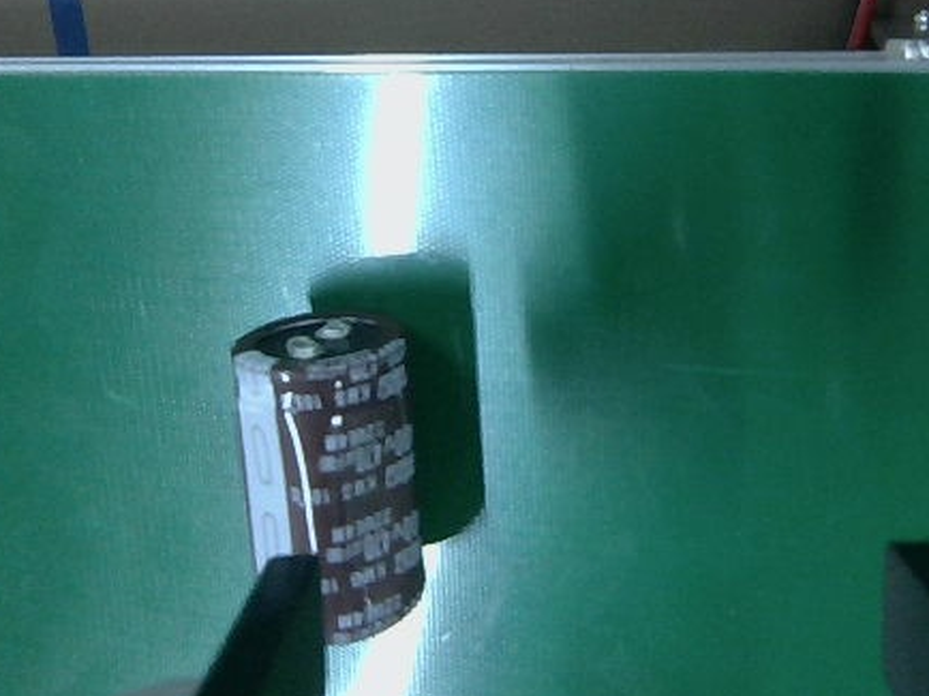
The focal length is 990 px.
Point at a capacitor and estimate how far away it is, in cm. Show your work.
Position in the image: (320, 380)
Endpoints: (247, 485), (414, 472)
Size in pixels = √((414 - 247)² + (485 - 472)²) = 168 px
Physical size ≈ 2.8 cm
Distance from the camera = focal length × physical size / size in pixels = 990 × 2.8 / 168 = 16.5 cm
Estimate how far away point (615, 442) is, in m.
0.178
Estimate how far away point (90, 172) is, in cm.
19.4
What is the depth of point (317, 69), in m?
0.177
